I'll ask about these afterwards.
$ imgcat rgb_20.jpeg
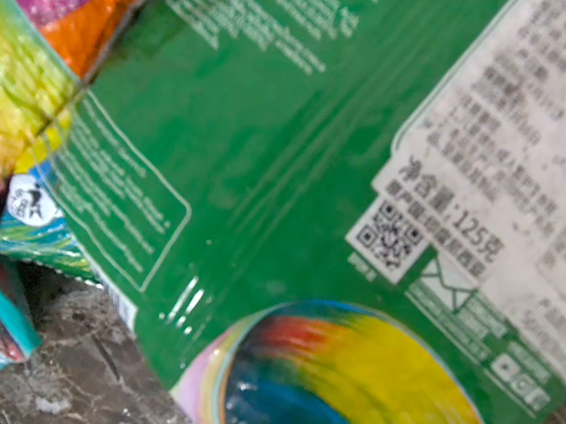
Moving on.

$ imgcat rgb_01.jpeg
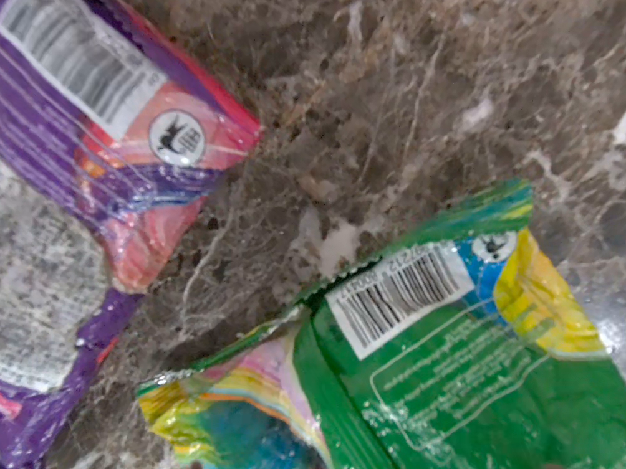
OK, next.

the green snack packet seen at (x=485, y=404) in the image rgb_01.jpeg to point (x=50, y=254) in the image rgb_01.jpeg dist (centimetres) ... 11.0
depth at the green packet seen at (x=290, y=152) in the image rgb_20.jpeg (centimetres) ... 8.4
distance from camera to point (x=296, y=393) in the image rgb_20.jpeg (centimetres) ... 8.0
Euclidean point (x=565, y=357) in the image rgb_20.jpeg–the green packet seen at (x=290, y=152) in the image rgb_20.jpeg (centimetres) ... 6.1
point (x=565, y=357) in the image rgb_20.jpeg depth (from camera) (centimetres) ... 7.0
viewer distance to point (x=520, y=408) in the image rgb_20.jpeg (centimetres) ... 7.2
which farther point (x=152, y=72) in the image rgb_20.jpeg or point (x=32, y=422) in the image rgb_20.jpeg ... point (x=32, y=422) in the image rgb_20.jpeg
